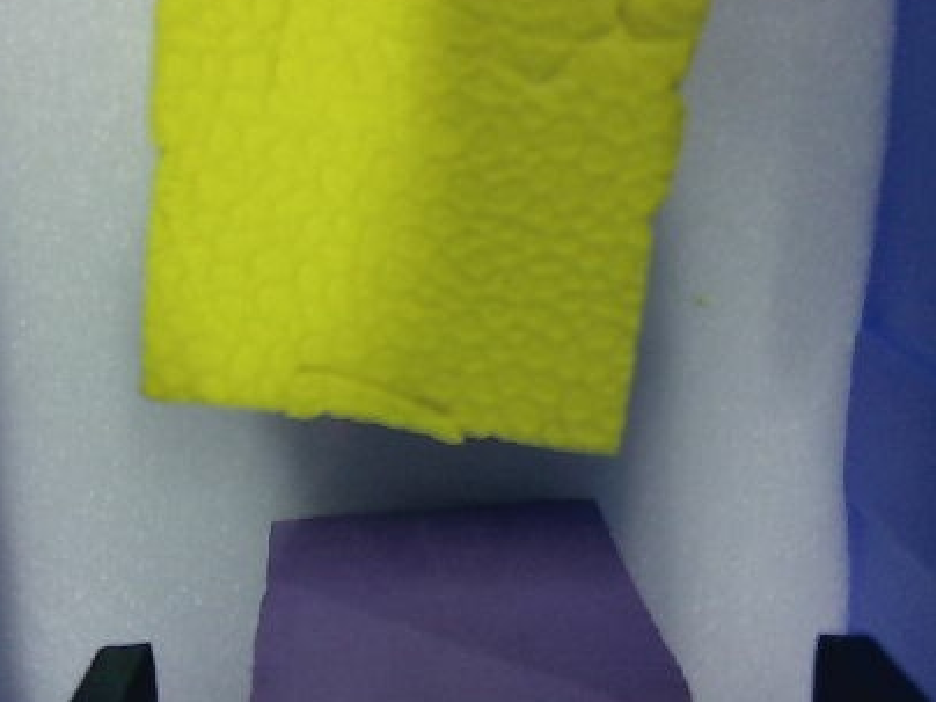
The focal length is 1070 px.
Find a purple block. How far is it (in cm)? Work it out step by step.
Pixel: (459, 642)
Endpoints: (253, 669), (679, 669)
Size in the image = 679 - 253 = 426 px
True size ≈ 5.8 cm
Depth = focal length × true size / size in the image = 1070 × 5.8 / 426 = 14.6 cm
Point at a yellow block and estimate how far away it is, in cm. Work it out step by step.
Pixel: (425, 186)
Endpoints: (152, 125), (666, 195)
Size in the image = √((666 - 152)² + (195 - 125)²) = 519 px
True size ≈ 5.6 cm
Depth = focal length × true size / size in the image = 1070 × 5.6 / 519 = 11.5 cm
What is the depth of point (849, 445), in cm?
19.3
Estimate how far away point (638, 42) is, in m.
0.11
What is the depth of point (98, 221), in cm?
17.7
